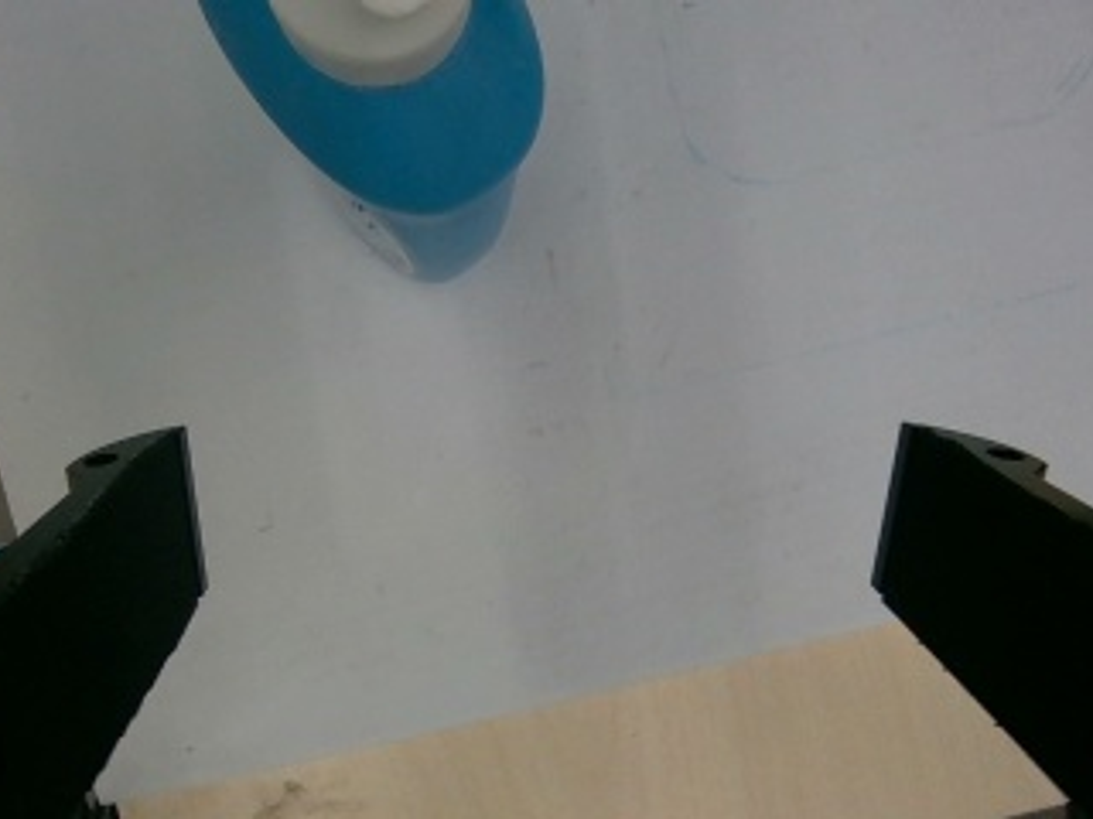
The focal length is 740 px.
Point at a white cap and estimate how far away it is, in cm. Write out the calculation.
Pixel: (374, 42)
Endpoints: (292, 42), (452, 42)
Apparent span = 452 - 292 = 160 px
True span ≈ 2.5 cm
Distance from the camera = focal length × true span / apparent span = 740 × 2.5 / 160 = 11.6 cm
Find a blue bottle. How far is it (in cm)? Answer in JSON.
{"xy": [394, 83], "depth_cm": 12.2}
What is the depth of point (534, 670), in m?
0.314
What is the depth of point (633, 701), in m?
0.324
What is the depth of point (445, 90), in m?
0.127
